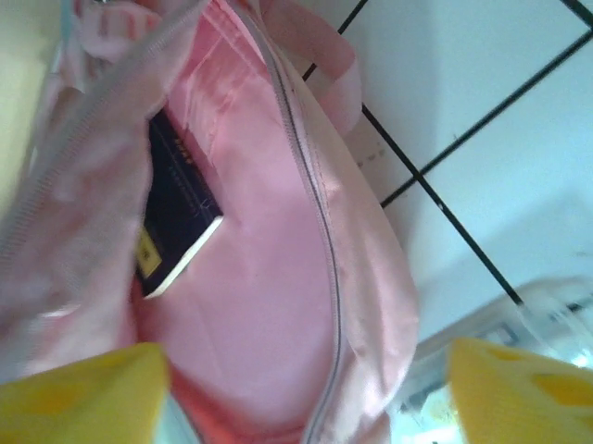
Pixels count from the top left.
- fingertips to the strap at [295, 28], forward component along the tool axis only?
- Around 8.1 inches forward.
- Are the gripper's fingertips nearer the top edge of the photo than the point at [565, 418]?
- Yes.
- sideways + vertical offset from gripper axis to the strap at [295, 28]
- It's 0.1 inches left and 3.2 inches up.
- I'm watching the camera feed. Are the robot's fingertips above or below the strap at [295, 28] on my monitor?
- In the picture, the robot's fingertips are below the strap at [295, 28].
